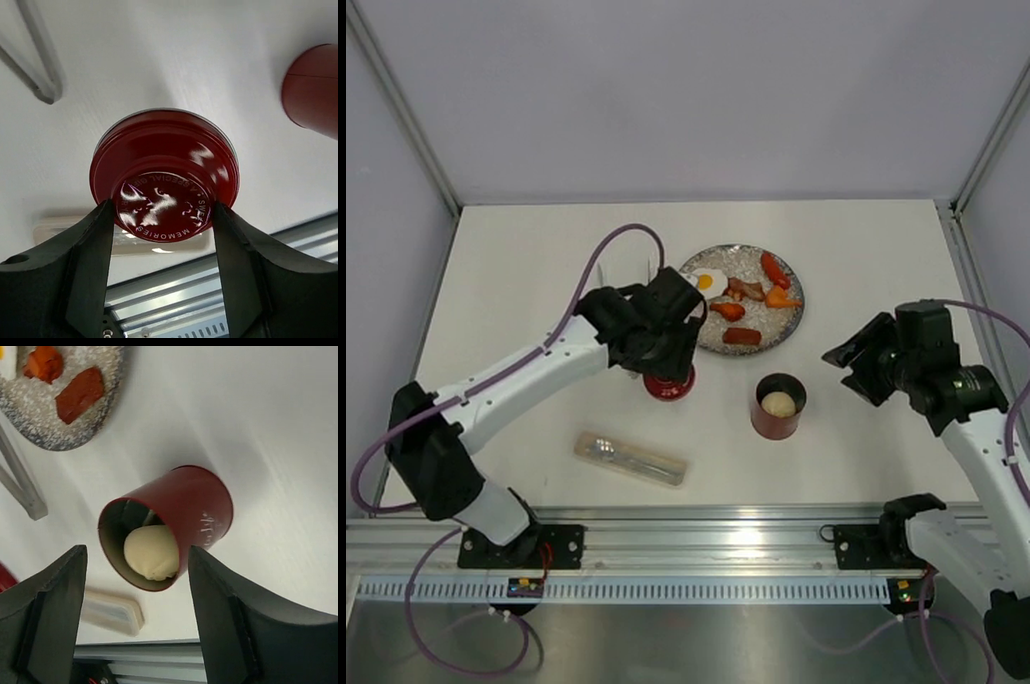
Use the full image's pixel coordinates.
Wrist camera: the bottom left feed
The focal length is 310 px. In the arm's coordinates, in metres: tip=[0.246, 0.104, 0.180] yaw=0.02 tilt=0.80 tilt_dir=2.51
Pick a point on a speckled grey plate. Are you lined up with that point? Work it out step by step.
Speckled grey plate: pixel (81, 350)
Where the gripper would land, going straight down: (262, 472)
Gap right in the picture ≈ -0.200 m
Gap up in the picture ≈ 0.102 m
Picture right, in the arm's axes = (cos(yaw), sin(yaw)) = (cos(0.02), sin(0.02)) = (1.000, 0.020)
Picture up, in the arm's axes = (-sin(yaw), cos(yaw)) = (-0.020, 1.000)
Move = gap right * picture right + gap up * picture up = -0.200 * (1.000, 0.020) + 0.102 * (-0.020, 1.000) = (-0.202, 0.098) m
Goal = tip + move = (0.246, 0.104) + (-0.202, 0.098) = (0.044, 0.202) m
Distance to move = sqrt((-0.202)^2 + 0.098^2) = 0.225 m
Lined up (within 0.02 m)? 0.225 >= 0.02, so no
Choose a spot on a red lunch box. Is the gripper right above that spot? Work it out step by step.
Red lunch box: pixel (201, 505)
Where the gripper would land, going straight down: (262, 472)
Gap right in the picture ≈ -0.029 m
Gap up in the picture ≈ -0.022 m
Picture right, in the arm's axes = (cos(yaw), sin(yaw)) = (cos(0.02), sin(0.02)) = (1.000, 0.020)
Picture up, in the arm's axes = (-sin(yaw), cos(yaw)) = (-0.020, 1.000)
Move = gap right * picture right + gap up * picture up = -0.029 * (1.000, 0.020) + (-0.022) * (-0.020, 1.000) = (-0.029, -0.023) m
Goal = tip + move = (0.246, 0.104) + (-0.029, -0.023) = (0.217, 0.081) m
Distance to move = sqrt((-0.029)^2 + (-0.023)^2) = 0.037 m
Lined up (within 0.02 m)? 0.037 >= 0.02, so no
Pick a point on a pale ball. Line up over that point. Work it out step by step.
Pale ball: pixel (151, 551)
Where the gripper would land, going straight down: (262, 472)
Gap right in the picture ≈ -0.048 m
Gap up in the picture ≈ -0.053 m
Picture right, in the arm's axes = (cos(yaw), sin(yaw)) = (cos(0.02), sin(0.02)) = (1.000, 0.020)
Picture up, in the arm's axes = (-sin(yaw), cos(yaw)) = (-0.020, 1.000)
Move = gap right * picture right + gap up * picture up = -0.048 * (1.000, 0.020) + (-0.053) * (-0.020, 1.000) = (-0.047, -0.054) m
Goal = tip + move = (0.246, 0.104) + (-0.047, -0.054) = (0.199, 0.050) m
Distance to move = sqrt((-0.047)^2 + (-0.054)^2) = 0.072 m
Lined up to begin with (within 0.02 m)? 0.072 >= 0.02, so no
